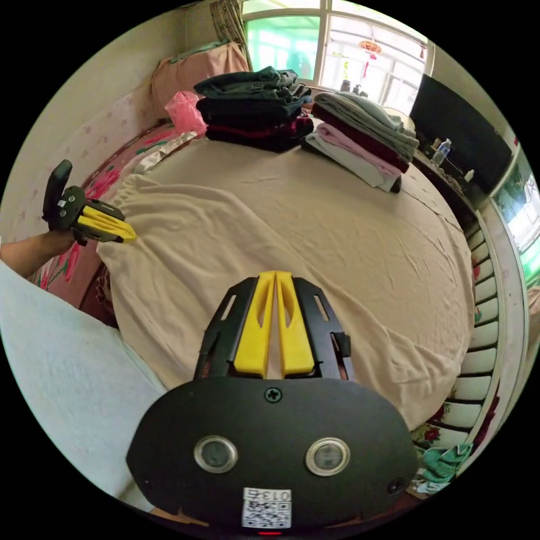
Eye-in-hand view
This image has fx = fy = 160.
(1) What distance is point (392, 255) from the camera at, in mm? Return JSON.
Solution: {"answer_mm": 320}
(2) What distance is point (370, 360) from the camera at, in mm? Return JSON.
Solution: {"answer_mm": 236}
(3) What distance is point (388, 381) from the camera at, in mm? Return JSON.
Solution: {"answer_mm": 218}
